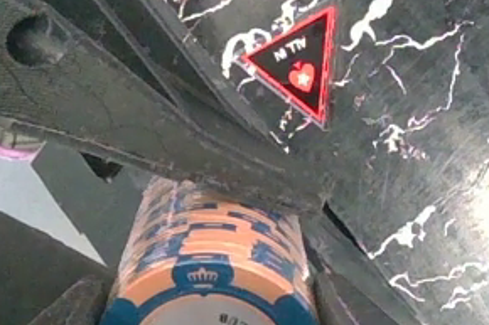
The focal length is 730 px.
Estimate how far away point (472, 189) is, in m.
0.358
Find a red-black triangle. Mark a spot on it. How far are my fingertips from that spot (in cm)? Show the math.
Where the fingertips would meet: pixel (212, 284), depth: about 14.9 cm
Red-black triangle: pixel (287, 61), depth: about 39.5 cm
Ahead = object depth - fingertip depth = 39.5 - 14.9 = 24.6 cm
Right of the fingertips: about 3.7 cm
Down from the fingertips: about -8.9 cm
Distance = sqrt(ahead^2 + right^2 + down^2) = sqrt(24.6^2 + 3.7^2 + (-8.9)^2) = 26.4 cm
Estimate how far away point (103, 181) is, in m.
0.482
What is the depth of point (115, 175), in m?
0.469
